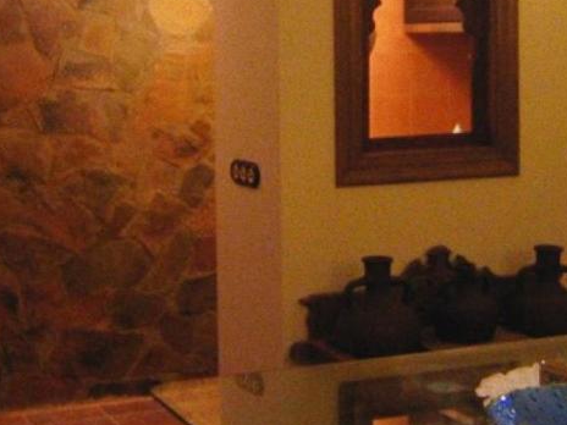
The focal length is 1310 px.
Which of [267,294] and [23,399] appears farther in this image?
[23,399]

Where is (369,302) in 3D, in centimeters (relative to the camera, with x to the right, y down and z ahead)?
(25, 26, 384)

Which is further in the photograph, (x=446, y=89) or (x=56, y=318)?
(x=56, y=318)

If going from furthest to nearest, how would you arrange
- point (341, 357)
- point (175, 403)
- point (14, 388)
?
1. point (14, 388)
2. point (341, 357)
3. point (175, 403)

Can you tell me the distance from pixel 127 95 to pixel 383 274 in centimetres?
168

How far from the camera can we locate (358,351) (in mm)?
3776

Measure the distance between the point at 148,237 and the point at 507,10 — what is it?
1.80m

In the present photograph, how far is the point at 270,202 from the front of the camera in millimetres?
4084

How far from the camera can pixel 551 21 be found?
427 centimetres

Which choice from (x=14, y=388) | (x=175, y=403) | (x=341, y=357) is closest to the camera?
(x=175, y=403)

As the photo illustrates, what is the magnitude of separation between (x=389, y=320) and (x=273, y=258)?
46cm

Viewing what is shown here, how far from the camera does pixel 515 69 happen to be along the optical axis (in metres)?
4.21

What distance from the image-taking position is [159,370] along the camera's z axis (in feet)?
17.5

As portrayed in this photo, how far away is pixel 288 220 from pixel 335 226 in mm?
153

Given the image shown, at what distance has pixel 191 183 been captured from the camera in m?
5.26

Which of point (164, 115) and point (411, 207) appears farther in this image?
point (164, 115)

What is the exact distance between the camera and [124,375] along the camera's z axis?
17.3ft

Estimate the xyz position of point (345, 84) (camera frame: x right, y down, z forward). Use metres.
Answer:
(0.19, -0.39, 4.01)

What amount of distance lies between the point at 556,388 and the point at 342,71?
5.94 feet

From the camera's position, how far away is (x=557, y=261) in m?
4.09

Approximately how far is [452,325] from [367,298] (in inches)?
11.8

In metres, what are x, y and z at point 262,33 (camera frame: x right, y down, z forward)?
(-0.07, -0.56, 4.07)

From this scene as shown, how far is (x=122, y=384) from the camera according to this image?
208 inches
